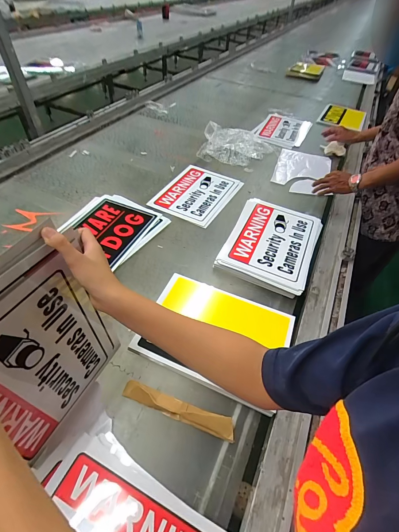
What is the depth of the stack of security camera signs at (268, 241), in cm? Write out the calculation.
Opposite edges: (218, 252), (305, 286)
Real size: about 31.2 cm
Size in the image = sqrt((305 - 218)^2 + (286 - 252)^2) = 93 px
Focal length: about 270 px
Distance from the camera = focal length * real size / size in the image = 270 * 31.2 / 93 = 90.6 cm
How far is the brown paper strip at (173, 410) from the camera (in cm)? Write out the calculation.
Opposite edges: (123, 388), (233, 431)
Real size: about 24.7 cm
Size in the image = sqrt((233 - 123)^2 + (431 - 388)^2) = 118 px
Distance from the camera = focal length * real size / size in the image = 270 * 24.7 / 118 = 56.5 cm
